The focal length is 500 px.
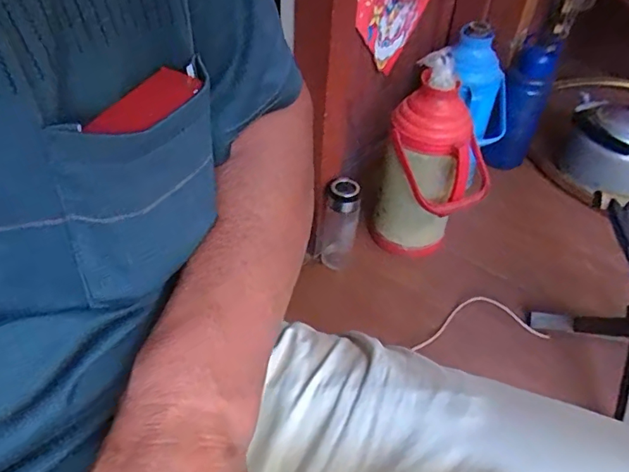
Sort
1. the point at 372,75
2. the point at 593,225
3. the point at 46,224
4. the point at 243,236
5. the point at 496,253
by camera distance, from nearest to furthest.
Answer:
the point at 46,224, the point at 243,236, the point at 372,75, the point at 593,225, the point at 496,253

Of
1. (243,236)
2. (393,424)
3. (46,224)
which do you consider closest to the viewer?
(46,224)

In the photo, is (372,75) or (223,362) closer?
(223,362)

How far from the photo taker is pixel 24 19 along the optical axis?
7.73 inches

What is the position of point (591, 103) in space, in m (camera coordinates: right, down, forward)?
(0.699, -0.335, 1.269)

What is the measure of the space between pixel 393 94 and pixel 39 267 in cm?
108.3

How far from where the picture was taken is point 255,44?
292mm

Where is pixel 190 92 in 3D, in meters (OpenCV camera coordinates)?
(-0.056, -0.065, 0.227)

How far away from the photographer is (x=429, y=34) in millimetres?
1181

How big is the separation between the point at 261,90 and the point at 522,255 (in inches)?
43.92

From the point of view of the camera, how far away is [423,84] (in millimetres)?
869

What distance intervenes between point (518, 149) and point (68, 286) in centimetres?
120.1

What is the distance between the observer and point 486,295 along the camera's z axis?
98.2 centimetres

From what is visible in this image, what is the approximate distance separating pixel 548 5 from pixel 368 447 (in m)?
1.265

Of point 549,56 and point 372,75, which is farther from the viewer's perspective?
point 549,56

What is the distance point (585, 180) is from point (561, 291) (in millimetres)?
366

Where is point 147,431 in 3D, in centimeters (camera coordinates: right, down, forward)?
(-6.7, 7.8, 20.2)

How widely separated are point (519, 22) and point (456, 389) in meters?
1.052

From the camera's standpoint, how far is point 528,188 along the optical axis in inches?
52.69

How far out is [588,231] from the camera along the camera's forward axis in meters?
1.170

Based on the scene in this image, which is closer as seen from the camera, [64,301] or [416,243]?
[64,301]

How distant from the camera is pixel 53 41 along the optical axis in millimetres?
203

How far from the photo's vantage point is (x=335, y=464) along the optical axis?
31.9 cm
